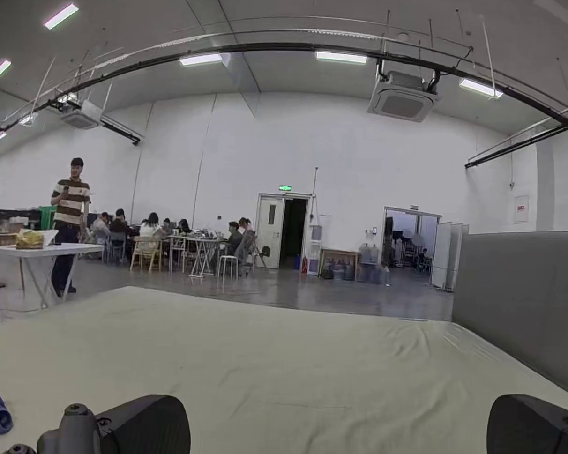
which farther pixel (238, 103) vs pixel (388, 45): Pixel (238, 103).
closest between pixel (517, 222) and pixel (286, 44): Pixel (286, 44).
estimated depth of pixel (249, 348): 0.8m.
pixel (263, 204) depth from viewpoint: 7.7m.
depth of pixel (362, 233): 7.2m.
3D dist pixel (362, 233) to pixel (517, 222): 5.0m.
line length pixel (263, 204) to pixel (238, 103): 3.4m.
